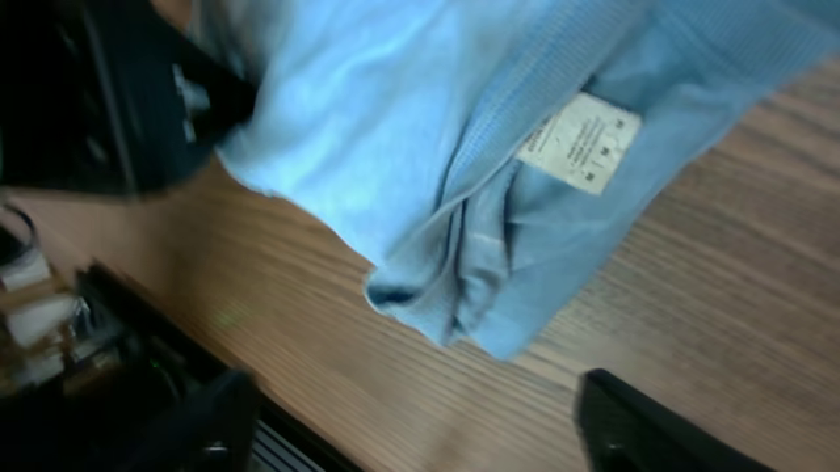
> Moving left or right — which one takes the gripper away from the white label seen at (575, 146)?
left
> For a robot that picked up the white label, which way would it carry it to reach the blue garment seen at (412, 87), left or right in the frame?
left
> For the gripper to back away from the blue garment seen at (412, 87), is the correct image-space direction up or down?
down
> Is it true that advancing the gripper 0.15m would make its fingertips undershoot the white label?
no
